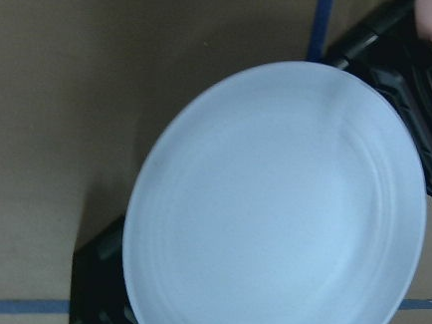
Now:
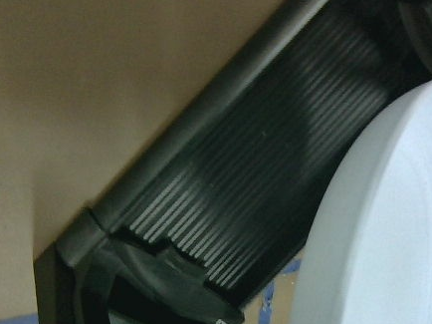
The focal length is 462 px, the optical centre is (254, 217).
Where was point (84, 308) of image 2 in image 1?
[106, 289]
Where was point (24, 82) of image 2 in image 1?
[98, 113]
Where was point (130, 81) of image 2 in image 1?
hidden
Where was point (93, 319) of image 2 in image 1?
[112, 298]
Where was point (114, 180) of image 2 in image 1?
hidden
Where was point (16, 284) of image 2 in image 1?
[56, 270]
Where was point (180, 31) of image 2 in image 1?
hidden
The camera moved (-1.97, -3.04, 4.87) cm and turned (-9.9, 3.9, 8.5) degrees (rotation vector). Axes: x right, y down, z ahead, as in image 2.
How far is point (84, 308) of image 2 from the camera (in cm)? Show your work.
Same point in image 1: (106, 289)
Lens distortion: small
Corrected for the turn = (106, 289) rotated by (9.9, -3.9, -8.5) degrees = (80, 233)
Parallax in y = 233 - 308 = -75 px
Pixels from centre = 233 - 217 = 16 px
Depth = (focal length * move down - pixels from centre * move ahead) / parallax = (462 * (-3.04) - 16 * 4.87) / (-75) = (-1404.48 - 77.92) / (-75) = -1482.4 / (-75) = 19.8 cm
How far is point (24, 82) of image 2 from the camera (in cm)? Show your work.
Same point in image 1: (98, 113)
Lens distortion: small
Corrected for the turn = (98, 113) rotated by (9.9, -3.9, -8.5) degrees = (32, 50)
Parallax in y = 50 - 82 = -32 px
Pixels from centre = 50 - 217 = -167 px
Depth = (focal length * move down - pixels from centre * move ahead) / parallax = (462 * (-3.04) - (-167) * 4.87) / (-32) = (-1404.48 - (-813.29)) / (-32) = -591.19 / (-32) = 18.5 cm
